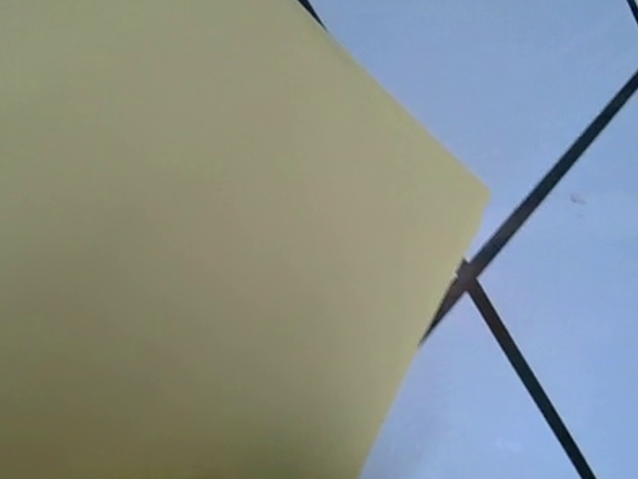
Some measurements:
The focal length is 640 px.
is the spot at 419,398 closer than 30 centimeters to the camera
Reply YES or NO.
YES
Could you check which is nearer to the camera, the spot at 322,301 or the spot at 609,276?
the spot at 322,301
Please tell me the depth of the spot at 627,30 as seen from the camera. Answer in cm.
about 17 centimeters
